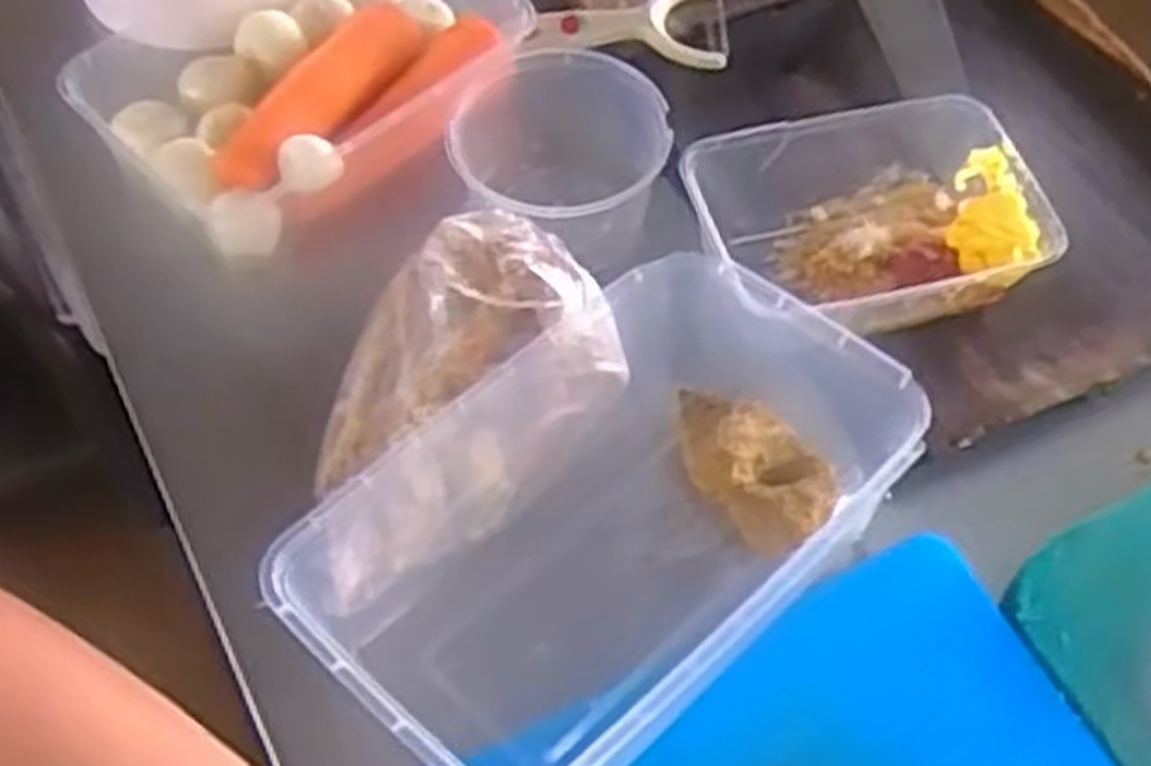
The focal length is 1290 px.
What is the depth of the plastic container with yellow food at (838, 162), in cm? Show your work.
Edges: (706, 251), (1039, 183)
Real size: about 17.6 cm
Size in the image = sqrt((1039 - 706)^2 + (251 - 183)^2) = 340 px
Distance from the camera = focal length * real size / size in the image = 1290 * 17.6 / 340 = 66.8 cm
